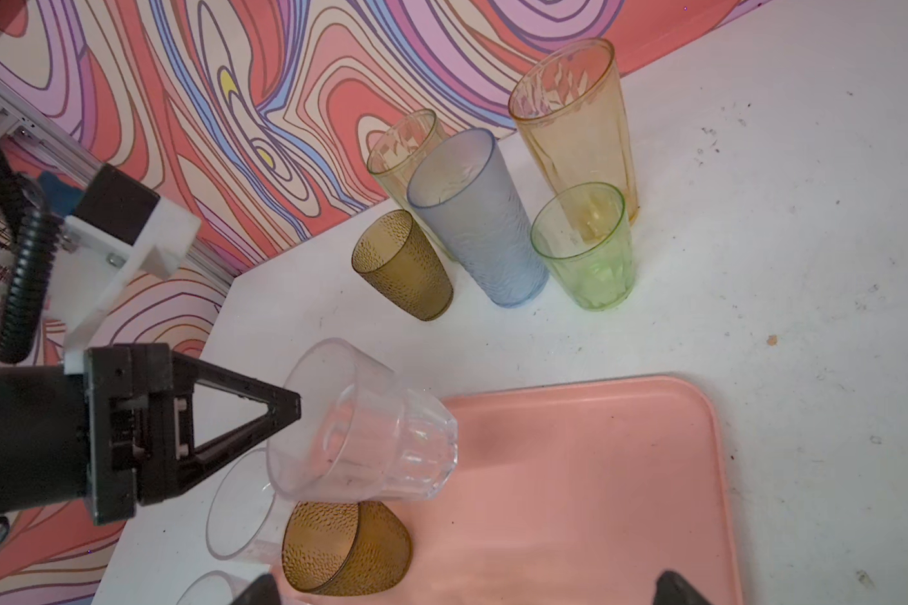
1. When listing objects in order starting from the image's right edge, does the amber tumbler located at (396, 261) come before or after the gripper?
[a] after
[b] before
[a]
2. In the camera image, does the amber tumbler fail to be on the gripper's right?
[a] no
[b] yes
[b]
